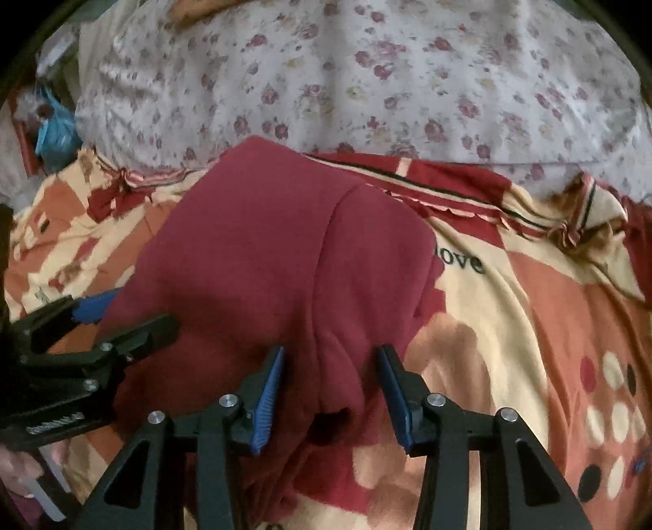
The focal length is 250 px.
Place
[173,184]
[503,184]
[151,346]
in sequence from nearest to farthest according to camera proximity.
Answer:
[151,346] → [503,184] → [173,184]

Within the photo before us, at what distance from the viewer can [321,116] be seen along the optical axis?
26.7cm

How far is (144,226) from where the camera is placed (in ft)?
0.94

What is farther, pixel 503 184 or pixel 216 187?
pixel 503 184

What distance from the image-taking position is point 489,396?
132 millimetres

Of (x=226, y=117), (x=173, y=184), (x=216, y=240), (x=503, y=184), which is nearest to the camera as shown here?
(x=216, y=240)

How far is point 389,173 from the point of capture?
0.27 metres

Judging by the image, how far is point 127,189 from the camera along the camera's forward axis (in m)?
0.36

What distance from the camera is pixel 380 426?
0.412 feet

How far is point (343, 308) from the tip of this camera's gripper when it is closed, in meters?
0.03

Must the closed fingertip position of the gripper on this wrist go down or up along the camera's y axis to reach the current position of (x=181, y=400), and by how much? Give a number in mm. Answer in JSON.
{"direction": "down", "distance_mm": 25}

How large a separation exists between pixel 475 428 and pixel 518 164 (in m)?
0.33

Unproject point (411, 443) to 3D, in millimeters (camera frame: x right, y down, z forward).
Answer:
(26, 48, 64)

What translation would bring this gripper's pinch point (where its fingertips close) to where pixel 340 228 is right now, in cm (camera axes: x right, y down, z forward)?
(0.7, -7.3, 2.3)

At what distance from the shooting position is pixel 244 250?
0.14 m

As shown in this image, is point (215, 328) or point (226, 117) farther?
point (226, 117)

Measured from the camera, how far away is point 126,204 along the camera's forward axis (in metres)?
0.34

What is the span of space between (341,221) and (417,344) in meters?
0.10

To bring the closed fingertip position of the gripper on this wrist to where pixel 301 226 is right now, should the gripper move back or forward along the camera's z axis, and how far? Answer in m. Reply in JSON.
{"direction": "forward", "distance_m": 0.022}

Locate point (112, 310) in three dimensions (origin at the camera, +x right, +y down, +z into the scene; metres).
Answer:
(-0.139, 0.014, 0.117)

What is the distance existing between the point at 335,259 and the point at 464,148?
0.25 metres

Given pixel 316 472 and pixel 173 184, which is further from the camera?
pixel 173 184

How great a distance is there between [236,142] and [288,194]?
0.23 meters

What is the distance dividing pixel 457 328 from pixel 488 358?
1.32 inches

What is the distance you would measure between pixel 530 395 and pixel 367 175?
0.27 meters

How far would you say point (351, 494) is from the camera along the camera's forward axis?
0.10 m

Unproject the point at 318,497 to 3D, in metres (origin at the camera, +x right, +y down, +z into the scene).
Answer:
(-0.005, 0.116, 0.104)
